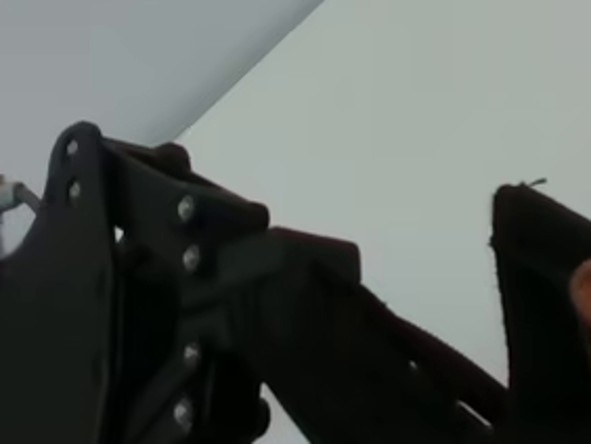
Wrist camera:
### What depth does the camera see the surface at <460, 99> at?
about 63 centimetres

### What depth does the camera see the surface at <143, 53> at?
about 75 centimetres

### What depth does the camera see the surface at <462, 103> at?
about 63 centimetres

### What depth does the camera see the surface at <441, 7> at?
about 70 centimetres

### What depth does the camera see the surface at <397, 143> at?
about 64 centimetres

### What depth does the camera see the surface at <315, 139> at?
about 68 centimetres

